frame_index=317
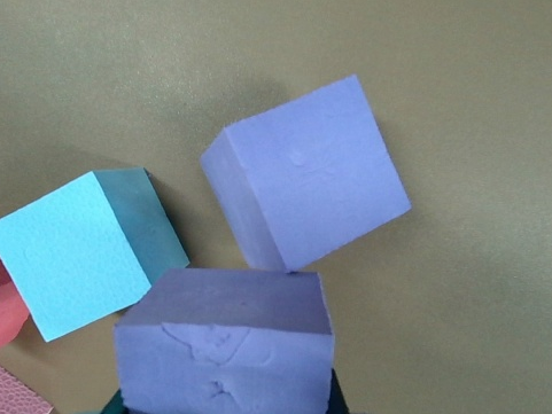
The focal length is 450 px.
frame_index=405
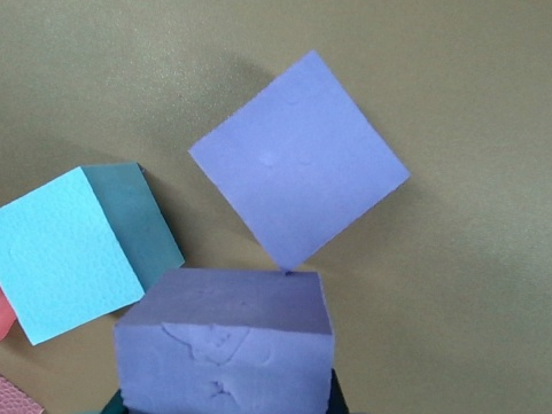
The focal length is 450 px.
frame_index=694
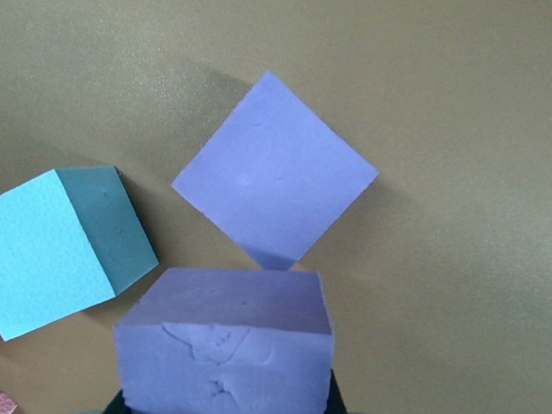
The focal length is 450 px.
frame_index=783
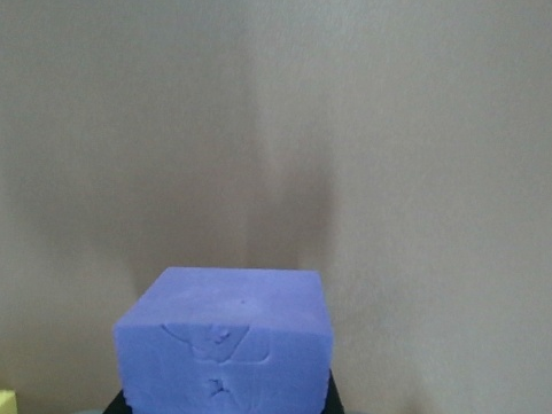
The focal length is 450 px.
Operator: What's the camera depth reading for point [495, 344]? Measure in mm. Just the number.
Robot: 208
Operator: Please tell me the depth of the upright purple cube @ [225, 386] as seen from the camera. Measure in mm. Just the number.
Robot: 118
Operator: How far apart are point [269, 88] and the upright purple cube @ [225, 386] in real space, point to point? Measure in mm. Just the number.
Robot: 124
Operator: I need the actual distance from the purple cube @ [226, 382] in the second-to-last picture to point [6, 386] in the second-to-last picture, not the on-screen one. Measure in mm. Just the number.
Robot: 215
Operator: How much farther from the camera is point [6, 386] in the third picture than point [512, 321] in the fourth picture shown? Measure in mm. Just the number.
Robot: 51
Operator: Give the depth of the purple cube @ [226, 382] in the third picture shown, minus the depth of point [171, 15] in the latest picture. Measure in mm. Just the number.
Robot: -69
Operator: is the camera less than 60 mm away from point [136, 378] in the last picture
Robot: No
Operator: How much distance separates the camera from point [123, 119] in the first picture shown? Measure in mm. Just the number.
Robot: 244
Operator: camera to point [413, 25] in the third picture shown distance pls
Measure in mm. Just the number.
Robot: 229
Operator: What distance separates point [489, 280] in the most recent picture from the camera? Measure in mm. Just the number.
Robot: 204
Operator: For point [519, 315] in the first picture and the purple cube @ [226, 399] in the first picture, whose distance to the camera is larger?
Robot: point [519, 315] in the first picture
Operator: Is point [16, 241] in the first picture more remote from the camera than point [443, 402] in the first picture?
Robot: No
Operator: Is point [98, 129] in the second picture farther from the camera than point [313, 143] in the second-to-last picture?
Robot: Yes
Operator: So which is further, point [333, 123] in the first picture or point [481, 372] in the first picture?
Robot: point [481, 372] in the first picture
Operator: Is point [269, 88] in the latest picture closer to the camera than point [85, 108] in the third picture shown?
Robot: Yes
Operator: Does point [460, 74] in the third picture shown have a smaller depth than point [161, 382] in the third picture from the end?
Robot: No
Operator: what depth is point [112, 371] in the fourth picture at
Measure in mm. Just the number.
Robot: 205
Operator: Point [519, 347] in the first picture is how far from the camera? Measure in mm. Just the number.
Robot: 247
